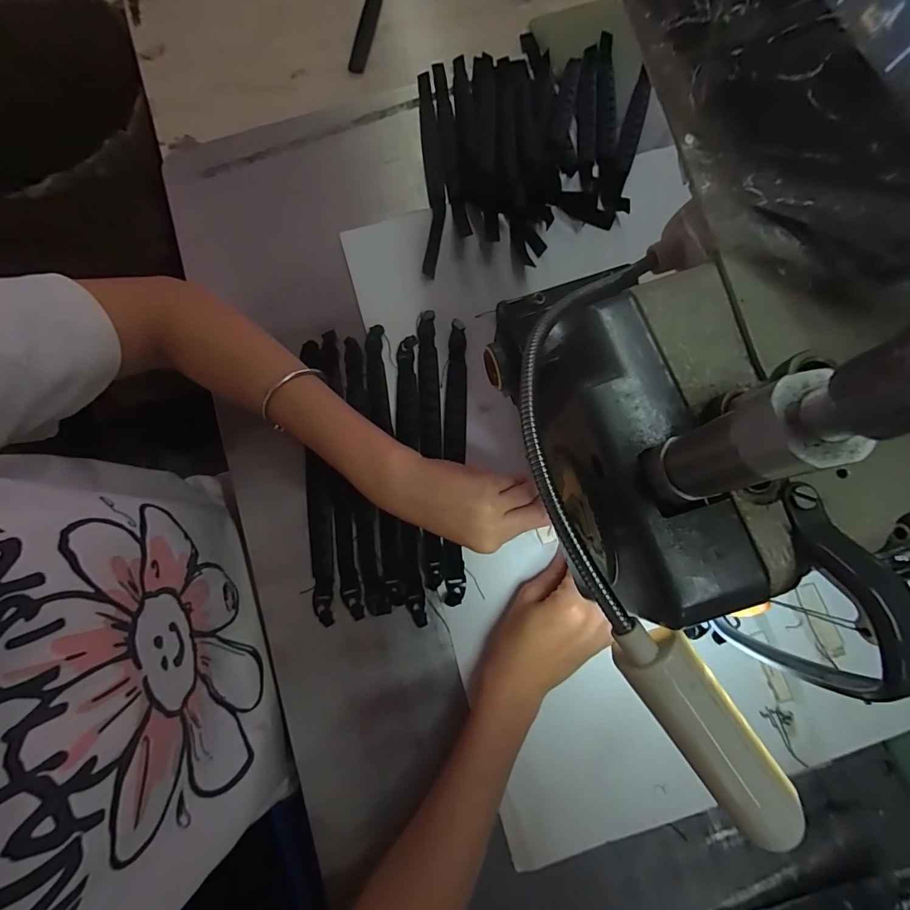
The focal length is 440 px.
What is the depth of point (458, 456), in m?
0.364
